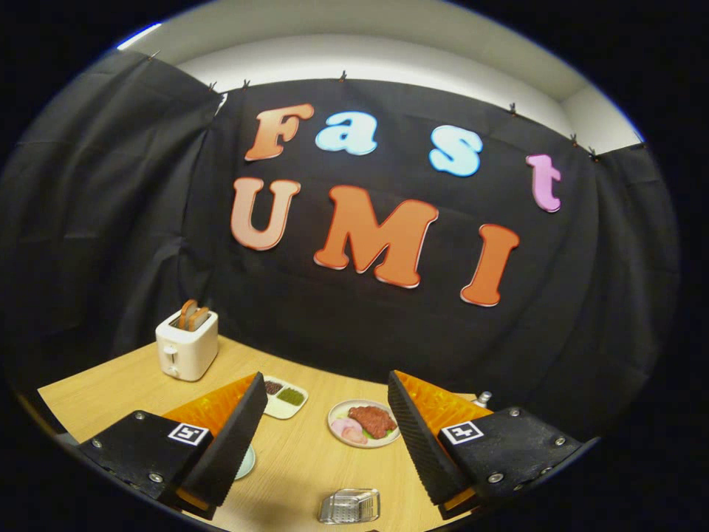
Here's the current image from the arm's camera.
the surface at (x=223, y=222) further from lens than the surface at (x=467, y=355)
1) Yes 2) No
1)
How far is the surface at (x=415, y=310) from me, looking through this camera?
1) 208.0 cm 2) 78.9 cm 3) 128.1 cm
2)
How far is the surface at (x=467, y=355) from the surface at (x=415, y=310)?
1) 29.8 cm 2) 47.1 cm
1)
